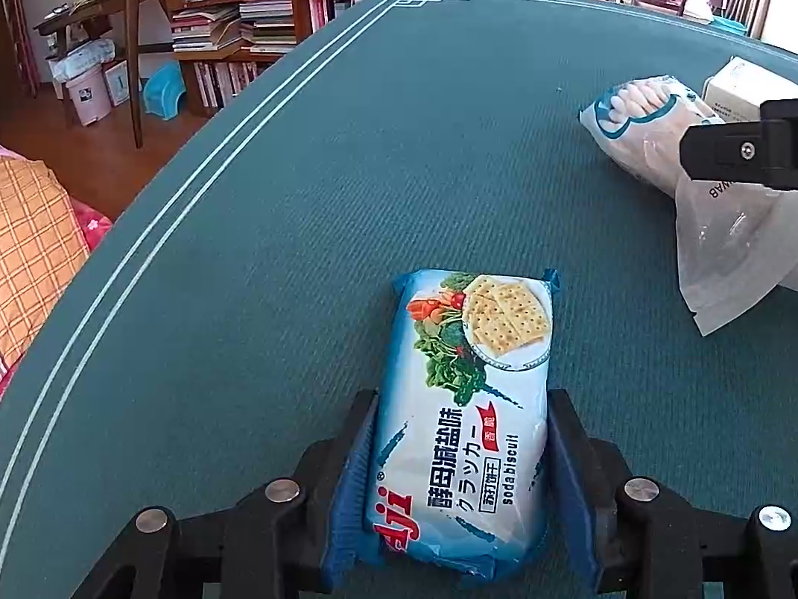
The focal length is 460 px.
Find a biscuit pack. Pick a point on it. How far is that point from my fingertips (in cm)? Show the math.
Where the fingertips would meet: pixel (464, 403), depth ≈ 13.1 cm
Biscuit pack: pixel (472, 416), depth ≈ 10.6 cm
Forward = object depth - fingertip depth = 10.6 - 13.1 = -2.5 cm
Right of the fingertips ≈ 0.2 cm
Down from the fingertips ≈ -0.3 cm
Distance = √(forward² + right² + down²) = √((-2.5)² + 0.2² + (-0.3)²) = 2.5 cm
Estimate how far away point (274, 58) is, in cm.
144.5
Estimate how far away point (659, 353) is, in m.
0.14
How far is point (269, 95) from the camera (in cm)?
26.2
